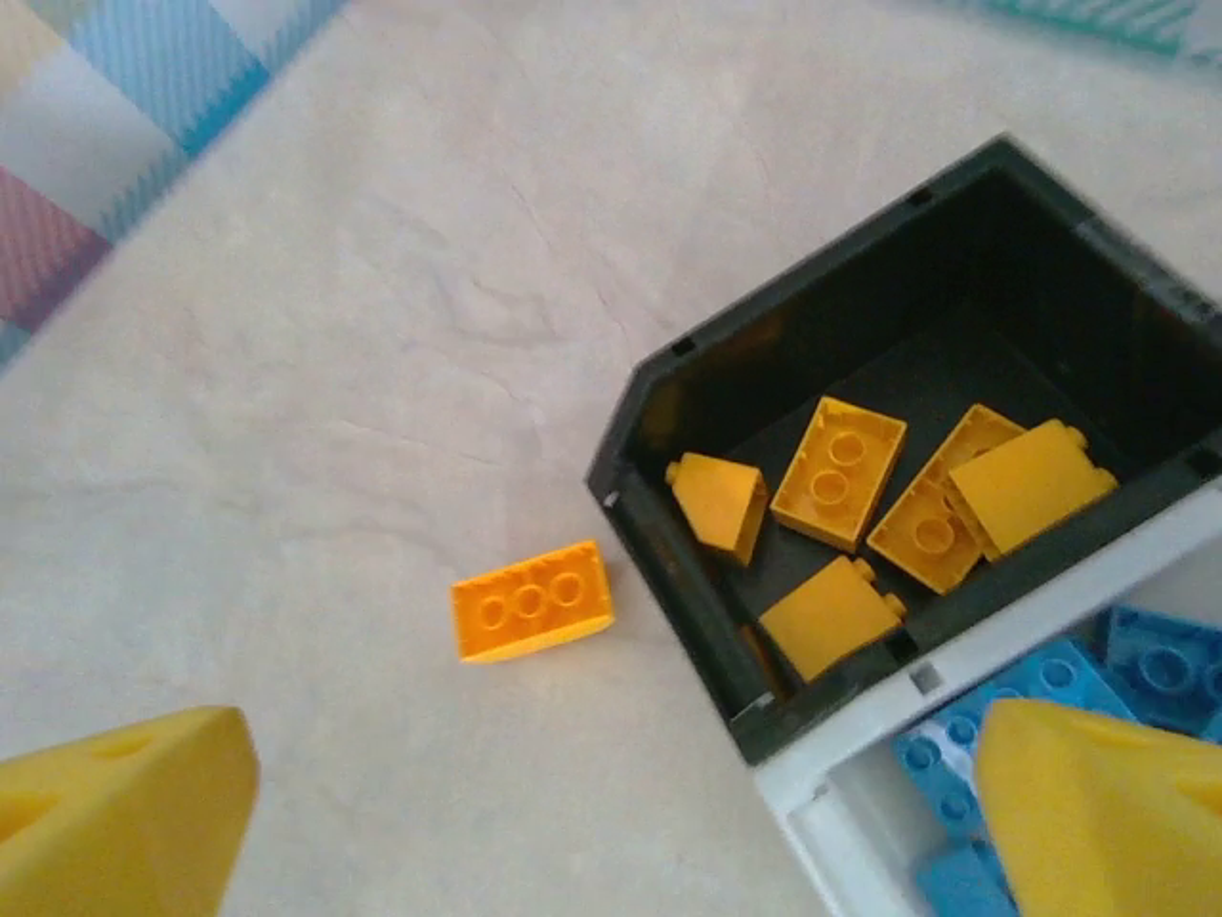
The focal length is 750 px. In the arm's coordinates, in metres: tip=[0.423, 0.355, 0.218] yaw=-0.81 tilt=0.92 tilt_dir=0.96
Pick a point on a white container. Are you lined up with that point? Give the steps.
White container: pixel (804, 786)
Going straight down, the gripper lands at: (746, 785)
Gap right in the picture: about 0.018 m
Gap up in the picture: about -0.001 m
Picture right, in the arm's axes = (cos(yaw), sin(yaw)) = (cos(-0.81), sin(-0.81)) = (0.689, -0.724)
Picture up, in the arm's axes = (-sin(yaw), cos(yaw)) = (0.724, 0.689)
Move = gap right * picture right + gap up * picture up = 0.018 * (0.689, -0.724) + (-0.001) * (0.724, 0.689) = (0.012, -0.014) m
Goal = tip + move = (0.423, 0.355) + (0.012, -0.014) = (0.435, 0.341) m
Length of the move = sqrt(0.012^2 + (-0.014)^2) = 0.018 m
Lined up (within 0.02 m)? 0.018 < 0.02, so yes
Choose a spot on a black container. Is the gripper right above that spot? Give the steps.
Black container: pixel (680, 604)
Going straight down, the gripper lands at: (746, 785)
Gap right in the picture: about -0.017 m
Gap up in the picture: about 0.058 m
Picture right, in the arm's axes = (cos(yaw), sin(yaw)) = (cos(-0.81), sin(-0.81)) = (0.689, -0.724)
Picture up, in the arm's axes = (-sin(yaw), cos(yaw)) = (0.724, 0.689)
Move = gap right * picture right + gap up * picture up = -0.017 * (0.689, -0.724) + 0.058 * (0.724, 0.689) = (0.030, 0.052) m
Goal = tip + move = (0.423, 0.355) + (0.030, 0.052) = (0.453, 0.407) m
Length of the move = sqrt(0.030^2 + 0.052^2) = 0.060 m
Lined up (within 0.02 m)? 0.060 >= 0.02, so no
